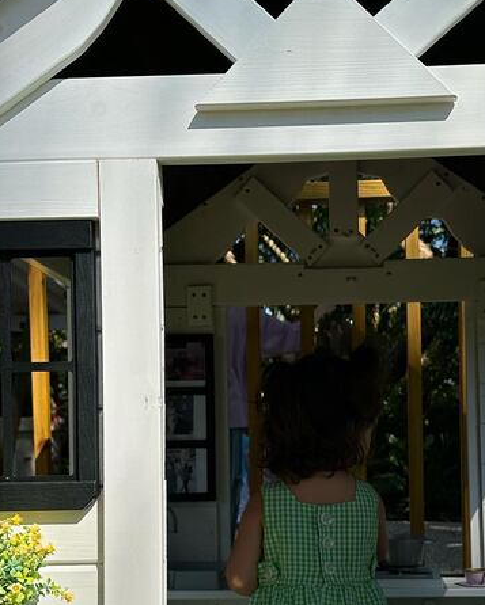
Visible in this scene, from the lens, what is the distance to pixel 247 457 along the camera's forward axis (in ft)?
18.3

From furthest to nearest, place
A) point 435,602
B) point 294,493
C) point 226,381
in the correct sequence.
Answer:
point 226,381 > point 435,602 > point 294,493

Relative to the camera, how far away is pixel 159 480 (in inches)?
104

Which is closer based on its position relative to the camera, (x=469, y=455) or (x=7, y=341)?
(x=7, y=341)

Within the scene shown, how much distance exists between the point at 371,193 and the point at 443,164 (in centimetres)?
105

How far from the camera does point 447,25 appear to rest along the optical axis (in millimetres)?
2670

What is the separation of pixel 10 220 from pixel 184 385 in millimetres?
2545

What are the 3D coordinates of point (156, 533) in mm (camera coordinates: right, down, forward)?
(-219, 589, 2627)

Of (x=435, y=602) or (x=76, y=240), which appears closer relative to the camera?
(x=76, y=240)

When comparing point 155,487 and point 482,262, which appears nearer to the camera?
point 155,487

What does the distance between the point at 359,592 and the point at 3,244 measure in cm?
167

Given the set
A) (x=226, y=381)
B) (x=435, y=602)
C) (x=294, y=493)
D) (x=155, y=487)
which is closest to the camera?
(x=155, y=487)

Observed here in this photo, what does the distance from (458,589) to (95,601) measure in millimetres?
2192

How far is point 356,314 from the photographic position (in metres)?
5.21

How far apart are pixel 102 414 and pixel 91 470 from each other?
146mm

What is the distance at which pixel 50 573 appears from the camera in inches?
104

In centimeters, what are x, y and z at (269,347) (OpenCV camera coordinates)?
(15, 26, 589)

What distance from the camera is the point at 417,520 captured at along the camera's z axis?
506 centimetres

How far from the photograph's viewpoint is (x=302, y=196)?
18.2 feet

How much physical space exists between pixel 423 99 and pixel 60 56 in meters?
0.92

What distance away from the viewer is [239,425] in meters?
5.38

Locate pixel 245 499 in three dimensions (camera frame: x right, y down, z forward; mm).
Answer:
(12, 1096, 5720)

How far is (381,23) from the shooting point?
8.73 ft
